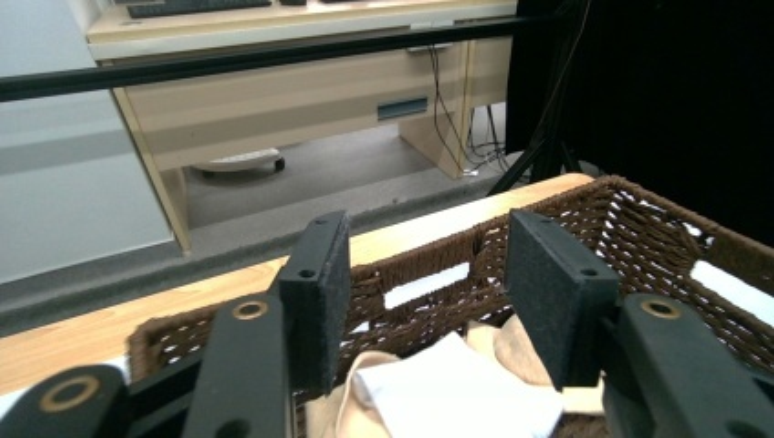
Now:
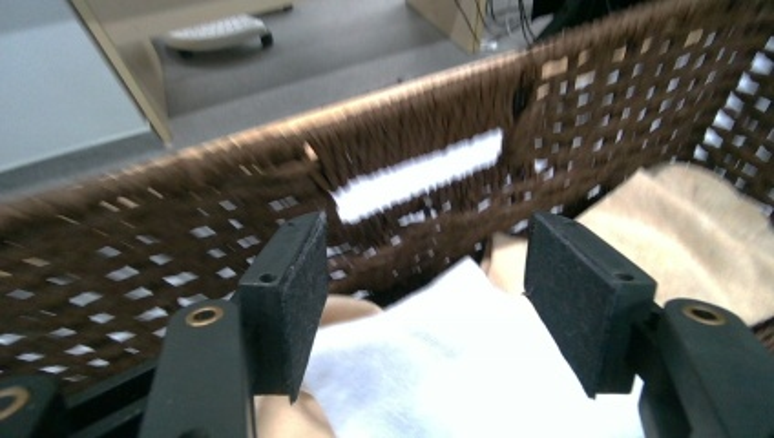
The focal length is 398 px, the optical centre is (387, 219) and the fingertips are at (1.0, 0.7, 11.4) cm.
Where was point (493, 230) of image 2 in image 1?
[468, 318]
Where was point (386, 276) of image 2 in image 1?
[405, 344]
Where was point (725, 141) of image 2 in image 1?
[605, 259]
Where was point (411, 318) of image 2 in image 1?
[419, 364]
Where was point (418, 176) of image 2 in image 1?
[425, 284]
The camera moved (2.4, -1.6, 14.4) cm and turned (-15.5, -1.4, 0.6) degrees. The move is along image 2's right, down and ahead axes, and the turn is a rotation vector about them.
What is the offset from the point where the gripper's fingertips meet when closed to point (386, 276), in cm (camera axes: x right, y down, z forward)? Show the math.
Same point in image 1: (405, 344)
Lens distortion: small
Corrected for the turn = (405, 344) rotated by (15.5, 1.4, -0.6) degrees = (414, 232)
Parallax in y = 232 - 276 = -44 px
Pixels from centre = 232 - 219 = 13 px
Depth = (focal length * move down - pixels from centre * move ahead) / parallax = (398 * (-1.6) - 13 * 14.4) / (-44) = (-636.8 - 187.2) / (-44) = -824 / (-44) = 18.7 cm
Right of the camera = (x - centre x) * depth / focal length = (386 - 387) * 18.7 / 398 = 0.0 cm
Down from the camera = (y - centre y) * depth / focal length = (276 - 219) * 18.7 / 398 = 2.7 cm
Offset = (right, down, depth) - fingertips = (0.0, 2.7, 18.7) - (1.0, 0.7, 11.4) = (-1.0, 2.0, 7.3) cm
Would the fingertips close on that exact spot? no
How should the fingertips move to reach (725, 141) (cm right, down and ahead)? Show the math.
Same point in image 1: (605, 259)
Lens distortion: small
Corrected for the turn = (605, 259) rotated by (15.5, 1.4, -0.6) degrees = (620, 148)
Parallax in x = 620 - 725 = -105 px
Pixels from centre = 620 - 387 = 233 px
Depth = (focal length * move right - pixels from centre * move ahead) / parallax = (398 * 2.4 - 233 * 14.4) / (-105) = (955.2 - 3355.2) / (-105) = -2400 / (-105) = 22.9 cm
Right of the camera: about 19.7 cm
Down from the camera: about -4.5 cm
Offset = (right, down, depth) - fingertips = (19.7, -4.5, 22.9) - (1.0, 0.7, 11.4) = (18.7, -5.2, 11.5) cm
Would the fingertips close on that exact spot? no
